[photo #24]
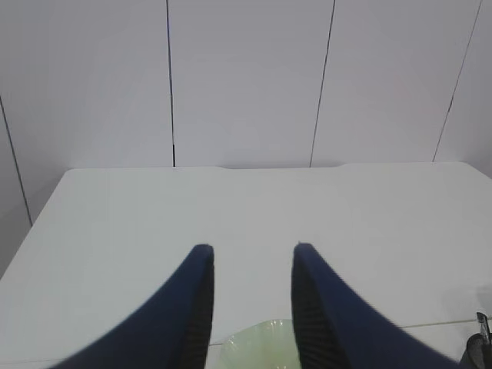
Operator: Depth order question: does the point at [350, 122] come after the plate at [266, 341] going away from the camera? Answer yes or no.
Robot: Yes.
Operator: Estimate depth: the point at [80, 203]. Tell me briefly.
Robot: Somewhere near 81.6 cm.
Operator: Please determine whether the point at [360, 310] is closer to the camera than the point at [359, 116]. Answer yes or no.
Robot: Yes.
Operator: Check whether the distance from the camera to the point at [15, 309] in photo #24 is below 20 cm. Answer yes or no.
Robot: No.
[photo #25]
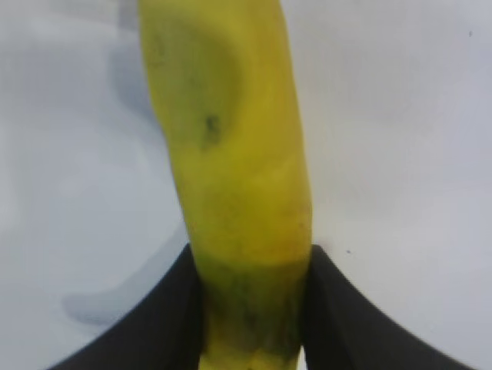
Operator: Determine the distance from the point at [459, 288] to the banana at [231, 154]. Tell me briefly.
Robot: Approximately 13.6 cm.
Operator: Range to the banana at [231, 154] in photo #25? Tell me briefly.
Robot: I'd say 8.3 cm.
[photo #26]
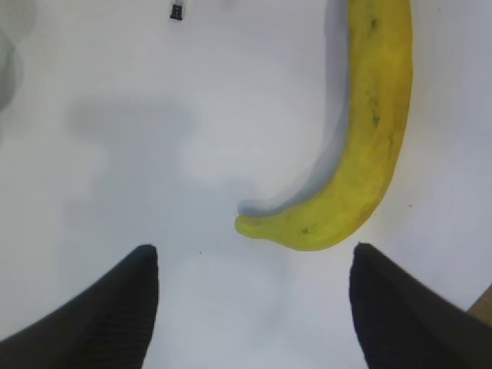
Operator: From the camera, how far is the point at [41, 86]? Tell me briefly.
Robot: 30.1 cm, roughly.
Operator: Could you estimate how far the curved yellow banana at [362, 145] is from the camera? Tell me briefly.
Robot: Roughly 21.1 cm.
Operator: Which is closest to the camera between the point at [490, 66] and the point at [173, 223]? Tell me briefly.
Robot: Should be the point at [490, 66].
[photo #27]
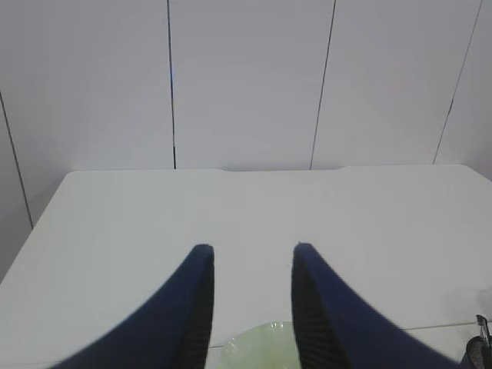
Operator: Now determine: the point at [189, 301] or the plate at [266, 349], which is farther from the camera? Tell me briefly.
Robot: The more distant is the plate at [266, 349].
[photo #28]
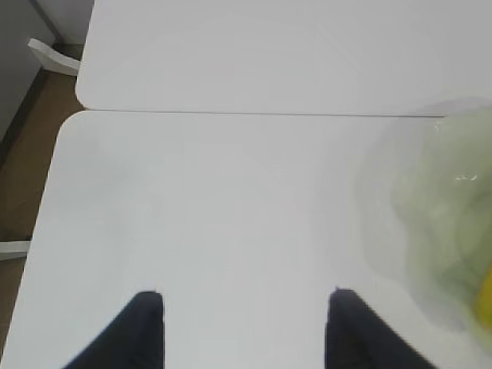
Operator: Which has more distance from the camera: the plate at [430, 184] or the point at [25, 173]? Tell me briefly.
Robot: The point at [25, 173], I'd say.
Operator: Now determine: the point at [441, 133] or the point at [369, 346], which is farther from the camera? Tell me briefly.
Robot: The point at [441, 133] sits farther back.
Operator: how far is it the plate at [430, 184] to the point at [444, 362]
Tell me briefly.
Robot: Looks like 14.9 cm.
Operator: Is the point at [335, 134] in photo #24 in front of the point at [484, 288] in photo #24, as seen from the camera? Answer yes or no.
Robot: No.
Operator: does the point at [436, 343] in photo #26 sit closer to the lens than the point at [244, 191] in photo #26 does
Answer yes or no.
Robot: Yes.
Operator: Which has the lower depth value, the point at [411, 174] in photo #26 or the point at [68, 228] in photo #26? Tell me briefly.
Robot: The point at [411, 174] in photo #26 is the nearer one.
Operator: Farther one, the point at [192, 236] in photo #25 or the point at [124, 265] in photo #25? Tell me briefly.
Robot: Farther: the point at [124, 265] in photo #25
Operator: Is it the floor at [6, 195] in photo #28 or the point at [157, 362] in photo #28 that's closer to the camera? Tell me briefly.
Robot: Closer: the point at [157, 362] in photo #28
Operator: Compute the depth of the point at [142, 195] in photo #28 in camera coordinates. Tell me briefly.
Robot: The depth is 52.3 cm.
